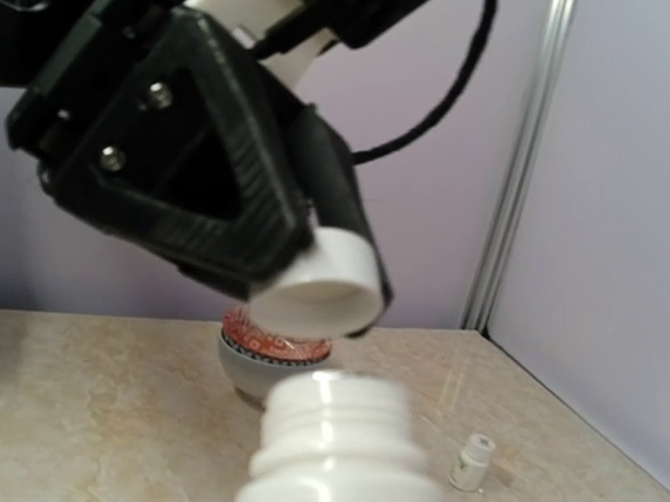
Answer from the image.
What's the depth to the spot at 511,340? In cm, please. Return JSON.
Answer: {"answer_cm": 93.1}
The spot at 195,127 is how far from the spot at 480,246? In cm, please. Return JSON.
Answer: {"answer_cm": 85.6}
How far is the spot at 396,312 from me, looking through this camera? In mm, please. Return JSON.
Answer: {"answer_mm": 946}
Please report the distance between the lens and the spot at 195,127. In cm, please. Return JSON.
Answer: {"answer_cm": 15.5}
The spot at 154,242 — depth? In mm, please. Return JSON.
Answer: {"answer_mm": 135}
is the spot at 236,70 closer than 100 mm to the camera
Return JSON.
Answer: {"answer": false}
